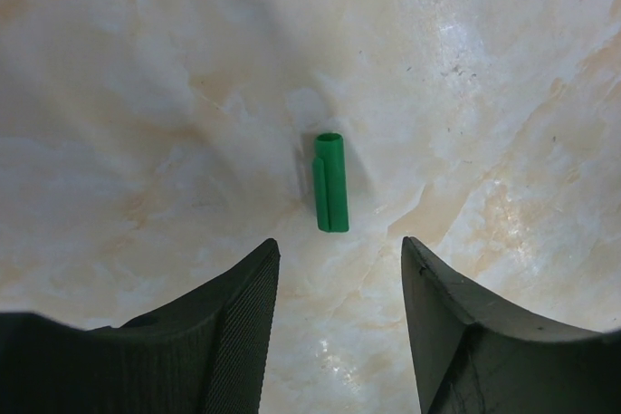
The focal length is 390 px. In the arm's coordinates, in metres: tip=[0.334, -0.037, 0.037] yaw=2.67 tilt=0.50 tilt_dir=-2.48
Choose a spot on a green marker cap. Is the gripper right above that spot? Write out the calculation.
Green marker cap: pixel (329, 180)
Spot straight below the gripper: (331, 228)
Offset right in the image ≈ -0.001 m
Offset up in the image ≈ 0.022 m
Image right, in the arm's axes = (cos(yaw), sin(yaw)) = (cos(2.67), sin(2.67)) = (-0.891, 0.454)
Image up, in the arm's axes = (-sin(yaw), cos(yaw)) = (-0.454, -0.891)
Move = offset right × image right + offset up × image up = -0.001 × (-0.891, 0.454) + 0.022 × (-0.454, -0.891) = (-0.009, -0.020) m
New position = tip + move = (0.334, -0.037) + (-0.009, -0.020) = (0.325, -0.057) m
Distance to move = √((-0.009)² + (-0.020)²) = 0.022 m
Lined up (within 0.02 m)? 0.022 ≥ 0.02, so no
